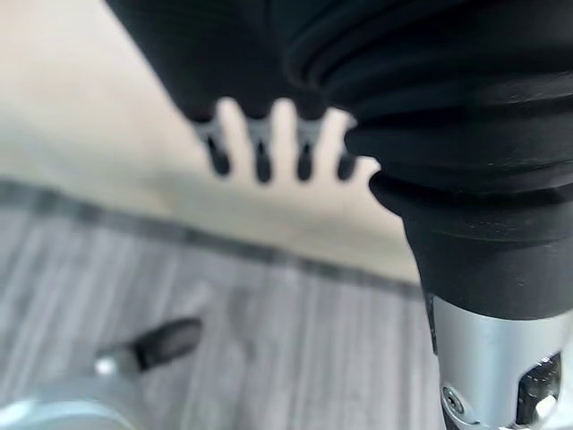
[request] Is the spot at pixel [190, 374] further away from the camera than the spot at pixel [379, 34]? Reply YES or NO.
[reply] YES
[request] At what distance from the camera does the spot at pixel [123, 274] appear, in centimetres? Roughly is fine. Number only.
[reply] 66
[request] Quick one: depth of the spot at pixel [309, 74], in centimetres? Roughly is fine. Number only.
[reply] 8
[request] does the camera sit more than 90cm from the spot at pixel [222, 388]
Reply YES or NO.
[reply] NO
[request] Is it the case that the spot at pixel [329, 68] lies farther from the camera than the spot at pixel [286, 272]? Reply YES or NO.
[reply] NO
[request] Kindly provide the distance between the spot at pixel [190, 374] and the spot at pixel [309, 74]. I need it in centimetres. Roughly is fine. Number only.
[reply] 71
